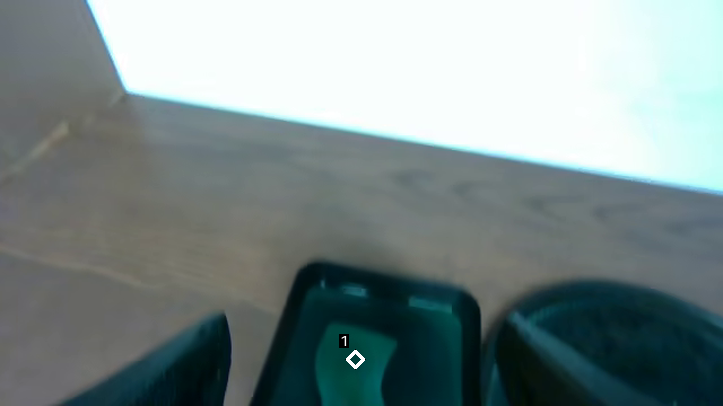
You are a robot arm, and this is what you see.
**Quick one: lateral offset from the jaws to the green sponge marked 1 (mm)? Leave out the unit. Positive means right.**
-8

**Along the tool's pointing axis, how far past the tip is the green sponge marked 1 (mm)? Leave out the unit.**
167

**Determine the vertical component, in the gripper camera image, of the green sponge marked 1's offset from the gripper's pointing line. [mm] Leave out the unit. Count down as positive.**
203

